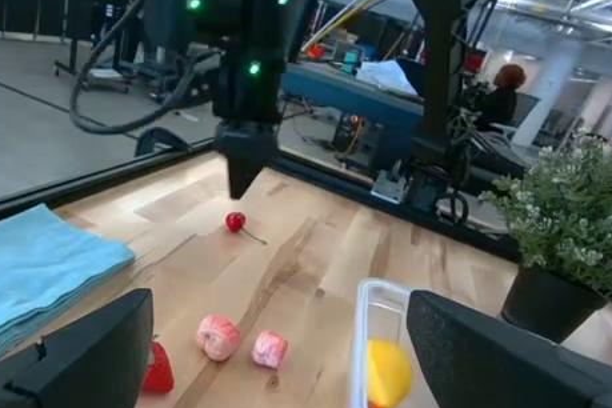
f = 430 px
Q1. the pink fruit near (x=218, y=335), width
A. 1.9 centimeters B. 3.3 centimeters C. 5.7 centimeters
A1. B

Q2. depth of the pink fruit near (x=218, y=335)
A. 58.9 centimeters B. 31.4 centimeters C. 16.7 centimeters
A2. B

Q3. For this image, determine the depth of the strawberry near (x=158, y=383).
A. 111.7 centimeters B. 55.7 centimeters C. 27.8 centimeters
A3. C

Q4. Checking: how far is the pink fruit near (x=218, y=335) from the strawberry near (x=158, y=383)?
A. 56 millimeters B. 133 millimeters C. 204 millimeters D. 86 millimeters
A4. A

